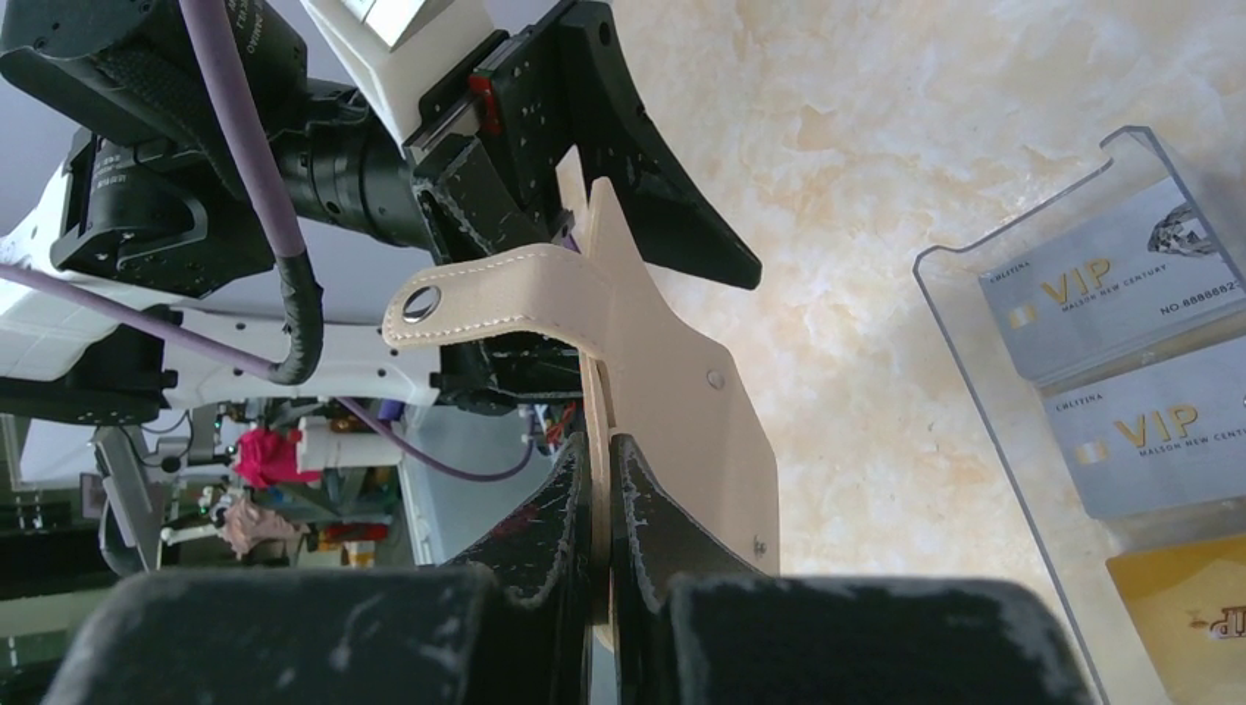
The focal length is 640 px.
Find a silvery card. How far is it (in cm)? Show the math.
Position in the image: (1127, 279)
Endpoints: (1077, 226), (1138, 347)
Size in pixels = sqrt((1138 - 1077)^2 + (347 - 226)^2) = 136 px
Physical size: about 5.7 cm
Depth = focal length * physical size / size in pixels = 640 * 5.7 / 136 = 26.8 cm
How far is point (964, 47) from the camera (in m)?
0.334
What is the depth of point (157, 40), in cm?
17.3
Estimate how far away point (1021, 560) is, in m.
0.298
